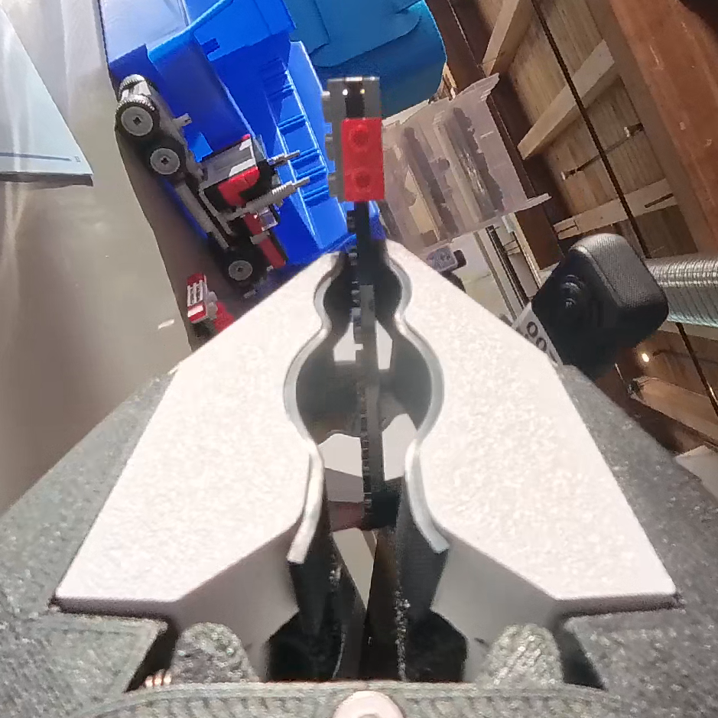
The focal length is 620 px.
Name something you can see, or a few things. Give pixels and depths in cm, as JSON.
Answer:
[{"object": "part-built lego truck", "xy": [208, 187], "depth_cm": 33.2}, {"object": "red brick", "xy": [362, 157], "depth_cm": 12.1}]

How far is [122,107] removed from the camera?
29.4cm

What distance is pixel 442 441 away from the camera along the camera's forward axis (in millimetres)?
84

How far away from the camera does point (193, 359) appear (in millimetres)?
98

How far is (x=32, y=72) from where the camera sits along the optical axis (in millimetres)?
230

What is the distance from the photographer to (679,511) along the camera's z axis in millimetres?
74

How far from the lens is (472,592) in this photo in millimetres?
71
